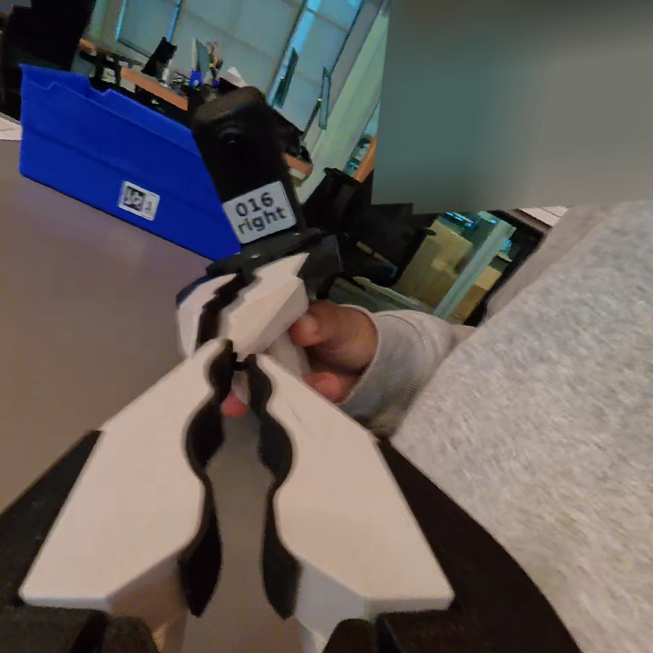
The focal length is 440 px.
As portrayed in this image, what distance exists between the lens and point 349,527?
2.85 inches

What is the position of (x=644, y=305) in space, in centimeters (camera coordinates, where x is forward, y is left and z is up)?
(24.8, -14.7, 0.6)

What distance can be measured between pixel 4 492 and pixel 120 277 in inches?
10.07

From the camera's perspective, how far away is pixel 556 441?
23.6 centimetres

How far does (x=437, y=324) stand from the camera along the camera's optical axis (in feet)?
1.22

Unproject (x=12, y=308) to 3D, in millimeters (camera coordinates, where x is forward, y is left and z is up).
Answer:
(262, 206, 12)

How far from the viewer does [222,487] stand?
0.22 m

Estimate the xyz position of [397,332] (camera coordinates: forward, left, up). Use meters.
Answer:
(0.332, -0.047, -0.008)

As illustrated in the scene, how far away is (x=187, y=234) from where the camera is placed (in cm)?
52.8

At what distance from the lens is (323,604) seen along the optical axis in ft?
0.21

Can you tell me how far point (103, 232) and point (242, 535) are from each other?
14.69 inches

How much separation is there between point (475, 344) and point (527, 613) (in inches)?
10.23

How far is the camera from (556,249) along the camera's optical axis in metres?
0.33

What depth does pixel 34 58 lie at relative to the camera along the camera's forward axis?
2108mm

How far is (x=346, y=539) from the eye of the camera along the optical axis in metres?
0.07
